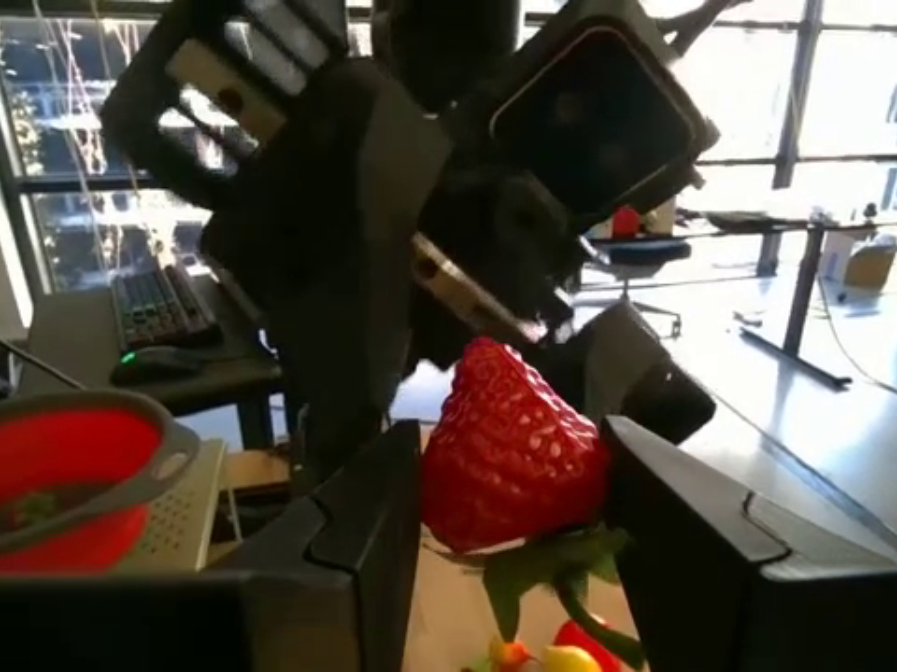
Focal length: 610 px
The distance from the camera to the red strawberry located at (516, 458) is 0.088 metres.
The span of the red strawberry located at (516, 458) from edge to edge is 0.027 metres.
